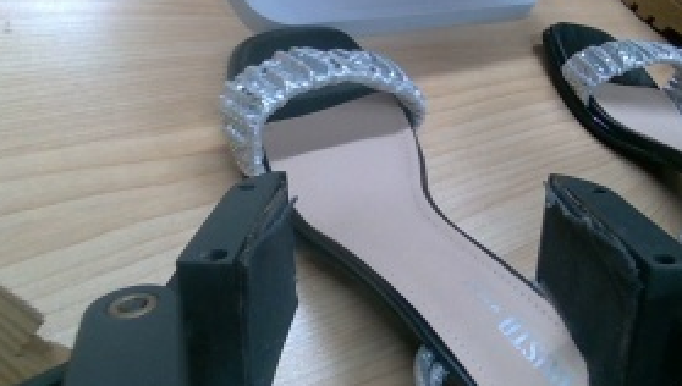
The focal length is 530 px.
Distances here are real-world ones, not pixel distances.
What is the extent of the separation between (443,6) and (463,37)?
0.024m

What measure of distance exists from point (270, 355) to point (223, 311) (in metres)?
0.019

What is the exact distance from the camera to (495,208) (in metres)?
0.264

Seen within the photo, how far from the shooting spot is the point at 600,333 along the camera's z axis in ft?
0.280

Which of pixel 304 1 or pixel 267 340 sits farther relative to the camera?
pixel 304 1

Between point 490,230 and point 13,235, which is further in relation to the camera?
point 490,230

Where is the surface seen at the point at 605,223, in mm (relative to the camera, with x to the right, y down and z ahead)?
(44, 5, 85)

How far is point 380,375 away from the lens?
0.192 m

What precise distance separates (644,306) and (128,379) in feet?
0.228

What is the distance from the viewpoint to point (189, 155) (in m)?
0.228

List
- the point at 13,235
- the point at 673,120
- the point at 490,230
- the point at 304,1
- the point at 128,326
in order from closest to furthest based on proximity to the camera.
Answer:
the point at 128,326 < the point at 13,235 < the point at 490,230 < the point at 304,1 < the point at 673,120

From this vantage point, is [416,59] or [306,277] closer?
[306,277]

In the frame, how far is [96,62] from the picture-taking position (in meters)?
0.243

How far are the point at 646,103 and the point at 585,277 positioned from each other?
1.023 ft

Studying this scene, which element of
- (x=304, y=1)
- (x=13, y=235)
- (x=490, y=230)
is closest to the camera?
(x=13, y=235)

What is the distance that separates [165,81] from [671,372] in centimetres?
22.9

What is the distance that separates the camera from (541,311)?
0.196m

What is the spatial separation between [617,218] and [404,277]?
11.7cm

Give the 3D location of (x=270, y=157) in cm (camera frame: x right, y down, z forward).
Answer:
(-2.9, -1.4, 22.5)

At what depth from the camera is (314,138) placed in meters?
0.235

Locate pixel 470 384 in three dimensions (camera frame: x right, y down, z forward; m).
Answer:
(0.044, 0.064, 0.172)

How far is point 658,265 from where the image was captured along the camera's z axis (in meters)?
0.072

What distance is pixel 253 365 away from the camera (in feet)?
0.269
